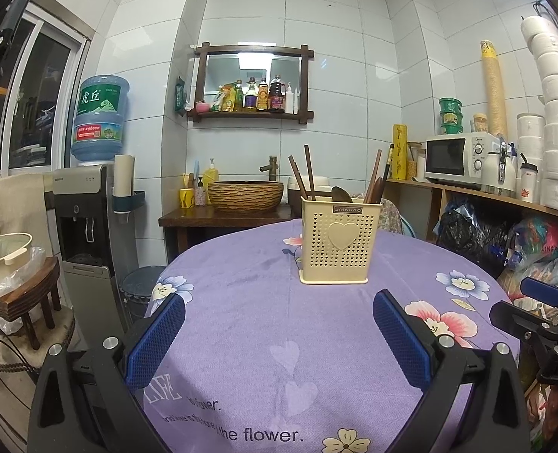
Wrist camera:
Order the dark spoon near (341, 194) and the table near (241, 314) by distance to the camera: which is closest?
the table
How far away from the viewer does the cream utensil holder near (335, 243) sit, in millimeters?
about 403 mm
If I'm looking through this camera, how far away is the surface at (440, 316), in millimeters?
about 294 mm
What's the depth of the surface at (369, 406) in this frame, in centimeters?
about 16.1 cm
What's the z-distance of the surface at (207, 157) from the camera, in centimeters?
about 136.2 cm
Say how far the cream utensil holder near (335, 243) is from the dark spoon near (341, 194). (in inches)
about 3.7 in
